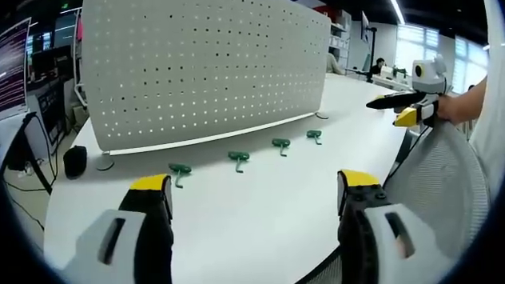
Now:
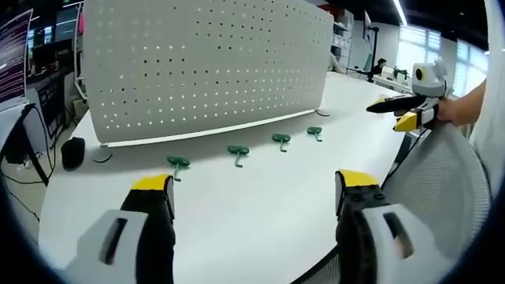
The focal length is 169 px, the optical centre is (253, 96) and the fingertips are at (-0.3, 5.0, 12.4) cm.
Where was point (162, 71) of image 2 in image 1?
[161, 79]
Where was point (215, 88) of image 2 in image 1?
[214, 95]
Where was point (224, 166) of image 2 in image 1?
[224, 172]
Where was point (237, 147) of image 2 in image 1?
[238, 153]
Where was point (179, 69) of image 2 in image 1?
[178, 77]
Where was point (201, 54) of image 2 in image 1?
[199, 61]
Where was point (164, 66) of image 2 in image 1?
[163, 74]
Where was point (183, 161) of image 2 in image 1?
[185, 168]
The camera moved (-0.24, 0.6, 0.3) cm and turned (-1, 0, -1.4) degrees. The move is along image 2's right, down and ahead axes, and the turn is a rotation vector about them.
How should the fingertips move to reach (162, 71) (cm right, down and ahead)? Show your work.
Match in image 1: (161, 79)
Lens distortion: too large to triangulate
Depth ~ 29.5 cm
Right of the camera ~ -17.7 cm
Down from the camera ~ -4.9 cm
From the fingertips = (right, down, depth) - fingertips = (-17.7, -4.9, 29.5) - (-0.3, 5.0, 12.4) = (-17.4, -9.9, 17.1) cm
Would closing now pinch that exact spot? no
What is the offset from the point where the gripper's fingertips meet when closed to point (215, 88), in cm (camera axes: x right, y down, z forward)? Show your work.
Match in image 1: (214, 95)
Lens distortion: small
Corrected for the turn = (214, 95) rotated by (1, 0, 1.4) degrees = (214, 91)
Shift in y = 91 - 88 = 3 px, too small to triangulate
Depth ~ 37.1 cm
Right of the camera ~ -8.5 cm
Down from the camera ~ -1.9 cm
From the fingertips = (right, down, depth) - fingertips = (-8.5, -1.9, 37.1) - (-0.3, 5.0, 12.4) = (-8.2, -6.9, 24.7) cm
Would closing now pinch that exact spot? no
